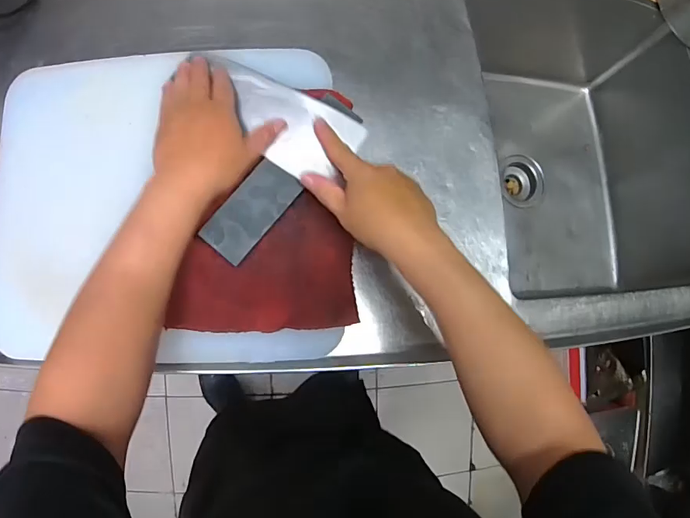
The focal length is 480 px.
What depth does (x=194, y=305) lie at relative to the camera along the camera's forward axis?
0.464m

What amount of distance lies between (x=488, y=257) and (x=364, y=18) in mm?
354

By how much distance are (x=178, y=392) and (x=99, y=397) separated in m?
1.123

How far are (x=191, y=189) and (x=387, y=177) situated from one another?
0.580 feet

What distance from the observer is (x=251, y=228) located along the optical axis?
0.465 m

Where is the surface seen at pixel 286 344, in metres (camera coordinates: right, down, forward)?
(-0.060, 0.088, 0.485)

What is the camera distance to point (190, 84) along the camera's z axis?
0.445 m

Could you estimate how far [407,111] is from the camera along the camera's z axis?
0.575 metres

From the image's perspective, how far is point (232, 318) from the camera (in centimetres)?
47.0

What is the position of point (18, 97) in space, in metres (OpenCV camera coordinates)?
(-0.391, -0.198, 0.455)

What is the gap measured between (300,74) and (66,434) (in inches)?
16.59

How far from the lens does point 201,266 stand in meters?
0.472

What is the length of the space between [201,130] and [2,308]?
30.3cm

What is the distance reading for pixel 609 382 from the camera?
3.881 feet

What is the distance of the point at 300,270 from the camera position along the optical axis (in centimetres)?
49.3

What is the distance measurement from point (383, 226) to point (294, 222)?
113mm

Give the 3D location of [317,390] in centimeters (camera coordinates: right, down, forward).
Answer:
(-4.6, 23.3, 82.5)

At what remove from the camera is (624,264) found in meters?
1.021
